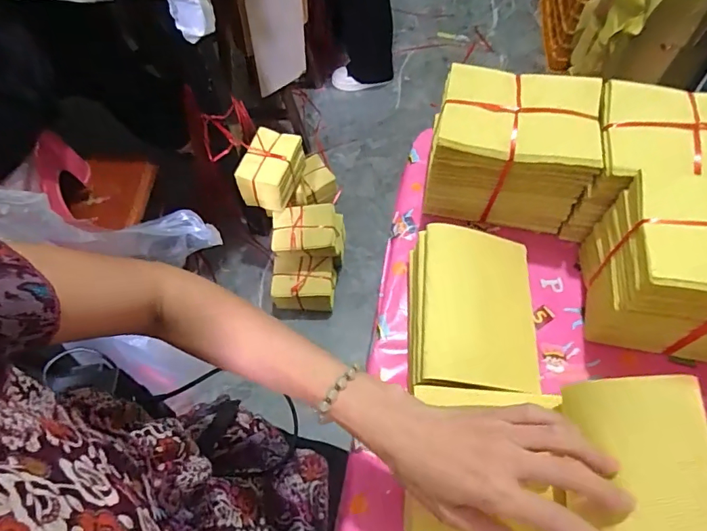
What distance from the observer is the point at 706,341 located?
1.431ft

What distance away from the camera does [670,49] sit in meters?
1.114

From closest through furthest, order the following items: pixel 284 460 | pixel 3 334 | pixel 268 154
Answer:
pixel 3 334 < pixel 284 460 < pixel 268 154

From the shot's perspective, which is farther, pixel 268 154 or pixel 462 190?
pixel 268 154

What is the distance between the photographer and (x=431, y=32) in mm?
1953

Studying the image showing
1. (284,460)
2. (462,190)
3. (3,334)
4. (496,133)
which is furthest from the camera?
(284,460)

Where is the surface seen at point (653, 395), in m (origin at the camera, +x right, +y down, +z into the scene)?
(0.203, 0.088, 0.313)

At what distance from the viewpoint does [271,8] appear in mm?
1104

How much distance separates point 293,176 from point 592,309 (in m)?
0.840

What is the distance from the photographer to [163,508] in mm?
335

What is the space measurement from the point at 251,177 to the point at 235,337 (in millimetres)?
822

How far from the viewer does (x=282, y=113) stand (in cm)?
145.8

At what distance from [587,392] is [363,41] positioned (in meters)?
1.628

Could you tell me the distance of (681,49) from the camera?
1.093 metres

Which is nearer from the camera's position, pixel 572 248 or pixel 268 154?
pixel 572 248

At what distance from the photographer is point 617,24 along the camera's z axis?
4.126 feet

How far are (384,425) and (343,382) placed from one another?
0.042 m

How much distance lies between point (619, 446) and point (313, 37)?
1.670 metres

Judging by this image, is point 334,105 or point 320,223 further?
point 334,105

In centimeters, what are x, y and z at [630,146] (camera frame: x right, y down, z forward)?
(27.5, -11.8, 45.7)

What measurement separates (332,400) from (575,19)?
5.484 feet

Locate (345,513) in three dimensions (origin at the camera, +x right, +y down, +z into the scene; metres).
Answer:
(-0.007, 0.227, 0.422)

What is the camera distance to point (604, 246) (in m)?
0.478
